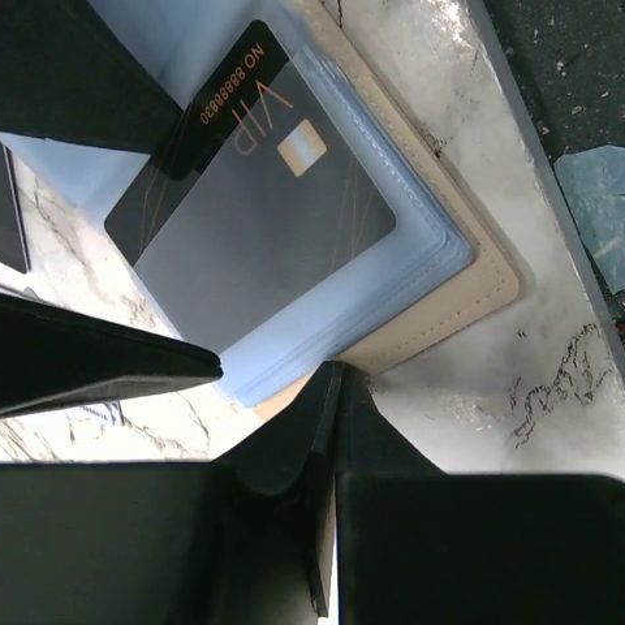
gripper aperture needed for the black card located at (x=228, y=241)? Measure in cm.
5.2 cm
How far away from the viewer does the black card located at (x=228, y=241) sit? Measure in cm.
13.5 cm
